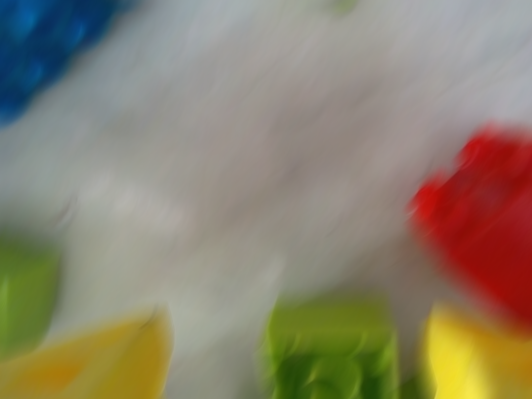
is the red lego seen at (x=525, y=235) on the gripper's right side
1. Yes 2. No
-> 1.
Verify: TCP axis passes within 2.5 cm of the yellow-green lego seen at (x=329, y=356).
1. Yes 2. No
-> 1.
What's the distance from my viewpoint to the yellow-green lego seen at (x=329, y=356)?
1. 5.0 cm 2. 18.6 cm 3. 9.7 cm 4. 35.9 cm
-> 3.
